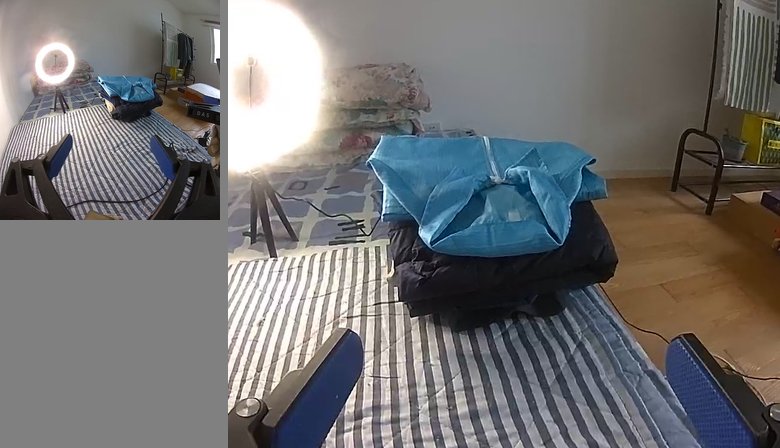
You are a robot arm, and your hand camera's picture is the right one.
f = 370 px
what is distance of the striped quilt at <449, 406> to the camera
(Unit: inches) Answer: 14.9 inches
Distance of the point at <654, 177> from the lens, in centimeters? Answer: 198.9 centimeters
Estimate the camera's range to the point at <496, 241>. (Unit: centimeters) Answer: 43.0 centimeters
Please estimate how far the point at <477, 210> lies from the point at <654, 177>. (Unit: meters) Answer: 1.798 meters
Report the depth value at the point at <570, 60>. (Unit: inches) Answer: 63.2 inches
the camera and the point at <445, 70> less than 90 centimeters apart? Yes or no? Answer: no
